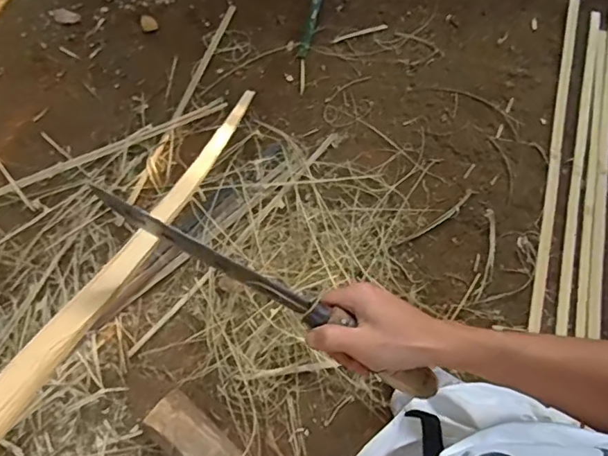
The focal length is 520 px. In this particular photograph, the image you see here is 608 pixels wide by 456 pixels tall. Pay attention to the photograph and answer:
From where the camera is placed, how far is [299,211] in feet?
5.32

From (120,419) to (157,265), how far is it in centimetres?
44.2

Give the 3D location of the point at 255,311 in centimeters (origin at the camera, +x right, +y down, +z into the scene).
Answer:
(-13.9, 24.1, 152.9)

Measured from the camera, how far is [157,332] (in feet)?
5.15

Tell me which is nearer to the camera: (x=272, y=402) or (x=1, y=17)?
(x=272, y=402)

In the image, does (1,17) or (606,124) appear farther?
(1,17)

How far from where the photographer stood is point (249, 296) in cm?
153.7

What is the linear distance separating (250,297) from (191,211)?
0.33 meters

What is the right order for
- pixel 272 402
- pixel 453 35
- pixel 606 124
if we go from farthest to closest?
pixel 453 35 > pixel 606 124 > pixel 272 402

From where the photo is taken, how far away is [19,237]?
172.6 centimetres

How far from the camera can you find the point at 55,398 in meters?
1.55

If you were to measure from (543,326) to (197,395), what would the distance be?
0.99 m

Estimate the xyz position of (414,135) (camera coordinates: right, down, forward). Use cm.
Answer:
(35.6, -29.7, 165.9)

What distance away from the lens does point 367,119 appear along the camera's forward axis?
1702mm

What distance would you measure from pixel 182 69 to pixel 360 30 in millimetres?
642

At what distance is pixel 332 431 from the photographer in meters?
1.41

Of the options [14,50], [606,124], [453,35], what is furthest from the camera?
[14,50]

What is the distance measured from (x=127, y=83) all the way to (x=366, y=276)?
1.09m

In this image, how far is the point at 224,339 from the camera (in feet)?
4.98

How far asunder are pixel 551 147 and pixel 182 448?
1374mm

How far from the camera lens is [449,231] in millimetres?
1545

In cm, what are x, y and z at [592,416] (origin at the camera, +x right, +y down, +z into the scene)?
(24.7, 16.1, 43.2)
